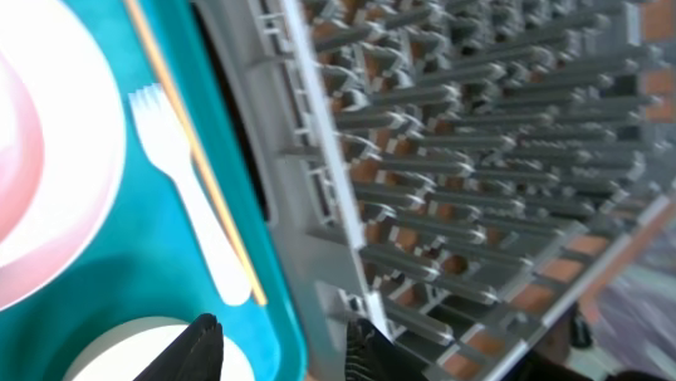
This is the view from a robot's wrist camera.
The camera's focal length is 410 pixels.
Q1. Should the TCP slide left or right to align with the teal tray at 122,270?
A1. left

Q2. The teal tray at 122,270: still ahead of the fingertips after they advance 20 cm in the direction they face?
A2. nope

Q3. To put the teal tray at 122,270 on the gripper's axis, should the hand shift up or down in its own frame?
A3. It's down.

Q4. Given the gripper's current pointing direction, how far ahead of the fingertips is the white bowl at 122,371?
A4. I'd say 0.080 m.

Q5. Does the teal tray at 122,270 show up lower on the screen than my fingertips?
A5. Nope.

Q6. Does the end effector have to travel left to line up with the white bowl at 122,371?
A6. yep

